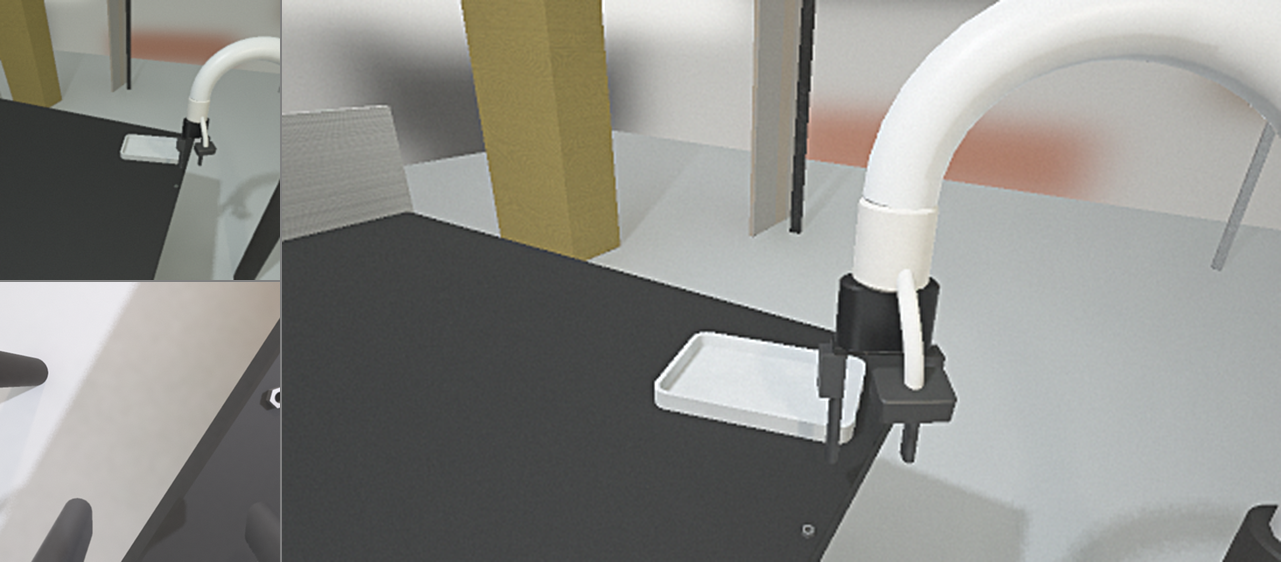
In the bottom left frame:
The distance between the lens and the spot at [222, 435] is 0.14 m.
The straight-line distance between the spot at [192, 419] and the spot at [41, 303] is 0.60 m.
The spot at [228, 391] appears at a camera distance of 0.84 m.
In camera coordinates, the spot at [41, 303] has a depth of 0.82 m.
